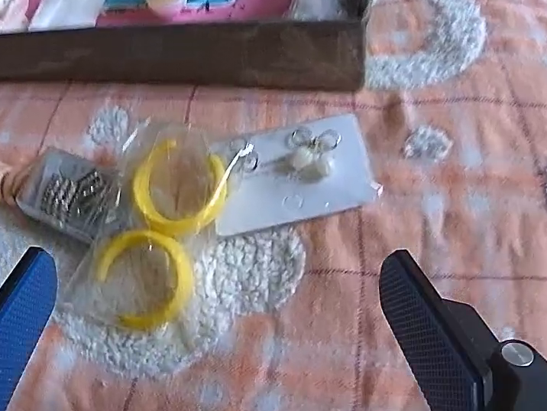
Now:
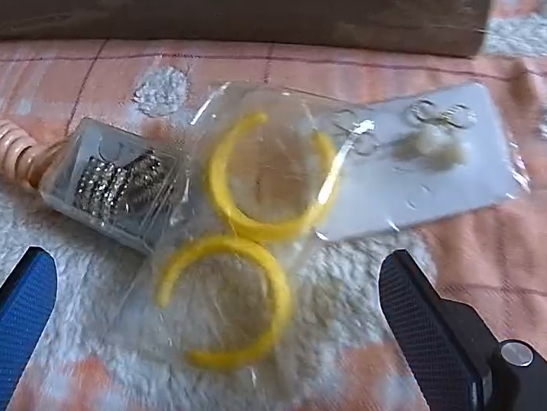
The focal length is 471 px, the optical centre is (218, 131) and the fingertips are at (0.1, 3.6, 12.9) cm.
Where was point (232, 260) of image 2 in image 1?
[150, 248]
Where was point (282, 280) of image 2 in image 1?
[184, 262]
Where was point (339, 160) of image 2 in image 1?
[227, 175]
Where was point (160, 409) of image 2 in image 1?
[98, 360]
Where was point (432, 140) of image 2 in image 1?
[303, 159]
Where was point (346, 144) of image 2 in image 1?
[233, 163]
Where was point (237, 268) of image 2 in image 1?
[153, 254]
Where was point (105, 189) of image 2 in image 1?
[62, 198]
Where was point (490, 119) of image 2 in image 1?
[357, 141]
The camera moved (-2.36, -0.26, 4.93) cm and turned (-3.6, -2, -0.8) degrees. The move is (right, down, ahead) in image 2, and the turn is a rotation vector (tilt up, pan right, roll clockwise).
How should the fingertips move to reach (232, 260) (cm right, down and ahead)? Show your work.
In image 1: (150, 248)
Lens distortion: small
Corrected for the turn = (150, 248) rotated by (3.6, 2, 0.8) degrees = (166, 216)
Disparity in x = 166 − 232 = -66 px
Pixels from centre = 166 − 218 = -52 px
Depth = (focal length × move right − pixels from centre × move ahead) ÷ disparity = (471 × (-2.36) − (-52) × 4.93) ÷ (-66) = (-1111.56 − (-256.36)) ÷ (-66) = -855.2 ÷ (-66) = 13.0 cm
Right of the camera = (x − centre x) × depth ÷ focal length = (232 − 218) × 13.0 ÷ 471 = 0.4 cm
Down from the camera = (y − centre y) × depth ÷ focal length = (260 − 131) × 13.0 ÷ 471 = 3.6 cm
From the fingertips = (right, down, depth) − fingertips = (0.4, 3.6, 13.0) − (0.1, 3.6, 12.9) = (0.3, 0.0, 0.1) cm
Is that point where the fingertips would close? yes
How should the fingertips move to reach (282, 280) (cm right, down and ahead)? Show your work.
In image 1: (184, 262)
Lens distortion: small
Corrected for the turn = (184, 262) rotated by (3.6, 2, 0.8) degrees = (199, 230)
Disparity in x = 199 − 282 = -83 px
Pixels from centre = 199 − 218 = -19 px
Depth = (focal length × move right − pixels from centre × move ahead) ÷ disparity = (471 × (-2.36) − (-19) × 4.93) ÷ (-83) = (-1111.56 − (-93.67)) ÷ (-83) = -1017.89 ÷ (-83) = 12.3 cm
Right of the camera ≈ 1.8 cm
Down from the camera ≈ 4.0 cm
From the fingertips = (right, down, depth) − fingertips = (1.8, 4.0, 12.3) − (0.1, 3.6, 12.9) = (1.7, 0.4, -0.6) cm
Is that point where the fingertips would close? yes
